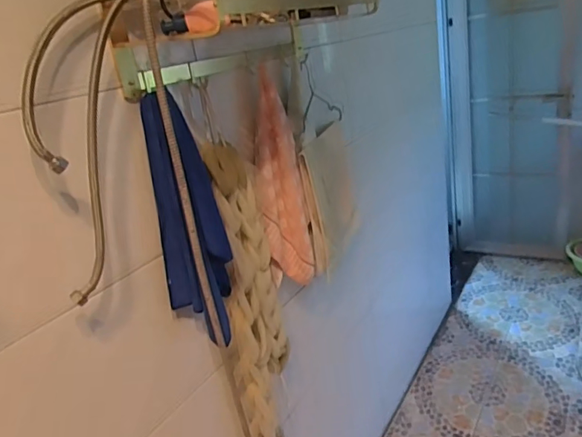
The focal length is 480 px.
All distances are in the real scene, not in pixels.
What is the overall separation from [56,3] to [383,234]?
1.654m

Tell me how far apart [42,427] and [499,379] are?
1.779 meters

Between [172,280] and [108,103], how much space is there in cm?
32.4

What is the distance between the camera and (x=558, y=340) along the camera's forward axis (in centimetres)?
216.5

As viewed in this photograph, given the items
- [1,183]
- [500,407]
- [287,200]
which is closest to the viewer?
[1,183]

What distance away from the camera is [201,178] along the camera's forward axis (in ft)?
2.767

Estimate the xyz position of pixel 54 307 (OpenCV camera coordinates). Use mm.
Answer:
(-344, 129, 729)

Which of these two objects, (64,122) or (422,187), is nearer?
(64,122)

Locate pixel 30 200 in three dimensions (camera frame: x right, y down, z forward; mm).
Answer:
(-359, -25, 686)

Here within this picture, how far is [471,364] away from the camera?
2.081m

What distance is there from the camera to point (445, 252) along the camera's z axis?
94.32 inches

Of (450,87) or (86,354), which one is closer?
(86,354)

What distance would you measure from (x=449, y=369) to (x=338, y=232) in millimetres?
1108

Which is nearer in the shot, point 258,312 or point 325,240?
point 258,312

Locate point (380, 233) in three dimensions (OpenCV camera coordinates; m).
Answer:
(0.396, 0.065, 2.125)

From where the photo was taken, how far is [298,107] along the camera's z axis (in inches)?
44.52

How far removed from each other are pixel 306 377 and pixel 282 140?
71.8 cm

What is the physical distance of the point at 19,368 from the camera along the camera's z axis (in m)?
0.696

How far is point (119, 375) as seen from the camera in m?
0.826

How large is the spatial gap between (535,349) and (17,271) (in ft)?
6.922

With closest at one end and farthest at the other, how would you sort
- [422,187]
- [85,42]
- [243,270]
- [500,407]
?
[85,42], [243,270], [500,407], [422,187]

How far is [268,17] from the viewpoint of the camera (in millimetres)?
833

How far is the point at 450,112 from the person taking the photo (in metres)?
2.768
